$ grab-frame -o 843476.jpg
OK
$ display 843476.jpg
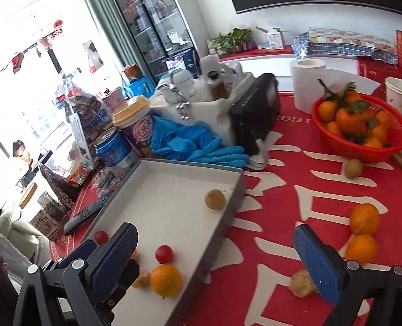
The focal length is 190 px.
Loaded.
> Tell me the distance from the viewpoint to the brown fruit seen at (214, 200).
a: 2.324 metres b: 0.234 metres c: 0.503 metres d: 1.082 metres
b
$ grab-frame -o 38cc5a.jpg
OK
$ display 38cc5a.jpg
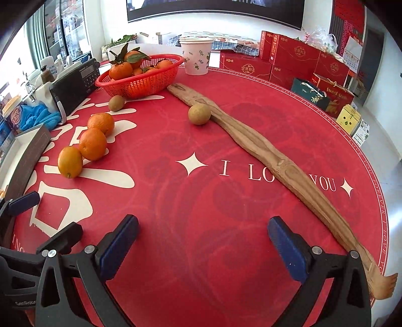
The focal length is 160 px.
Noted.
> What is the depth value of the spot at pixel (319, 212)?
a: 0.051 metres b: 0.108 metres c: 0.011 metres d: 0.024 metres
b
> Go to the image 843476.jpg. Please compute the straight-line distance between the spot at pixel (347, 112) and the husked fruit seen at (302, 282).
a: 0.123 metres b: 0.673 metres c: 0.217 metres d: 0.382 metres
c
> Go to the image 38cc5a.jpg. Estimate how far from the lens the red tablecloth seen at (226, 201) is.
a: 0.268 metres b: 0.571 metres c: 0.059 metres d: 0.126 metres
d
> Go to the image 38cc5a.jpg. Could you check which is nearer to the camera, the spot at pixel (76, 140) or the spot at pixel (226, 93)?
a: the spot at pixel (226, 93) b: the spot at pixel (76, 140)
b
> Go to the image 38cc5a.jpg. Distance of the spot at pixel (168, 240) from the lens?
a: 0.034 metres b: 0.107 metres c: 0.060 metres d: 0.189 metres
b
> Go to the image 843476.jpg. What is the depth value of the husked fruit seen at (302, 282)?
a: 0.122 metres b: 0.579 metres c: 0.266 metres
a
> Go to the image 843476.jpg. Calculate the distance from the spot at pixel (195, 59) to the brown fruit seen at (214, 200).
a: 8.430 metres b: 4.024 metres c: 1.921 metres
c
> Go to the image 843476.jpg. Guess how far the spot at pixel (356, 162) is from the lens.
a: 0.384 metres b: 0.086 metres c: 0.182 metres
c
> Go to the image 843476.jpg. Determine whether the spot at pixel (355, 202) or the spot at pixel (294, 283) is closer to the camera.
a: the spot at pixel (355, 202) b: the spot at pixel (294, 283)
b
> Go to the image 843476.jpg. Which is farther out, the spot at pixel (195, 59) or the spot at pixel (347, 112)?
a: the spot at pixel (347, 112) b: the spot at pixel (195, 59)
b
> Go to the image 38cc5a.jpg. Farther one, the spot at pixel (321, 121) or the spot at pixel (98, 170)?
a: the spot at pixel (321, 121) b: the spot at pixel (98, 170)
a
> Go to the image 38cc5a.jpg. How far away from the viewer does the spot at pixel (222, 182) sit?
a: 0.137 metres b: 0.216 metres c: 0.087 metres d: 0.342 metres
a
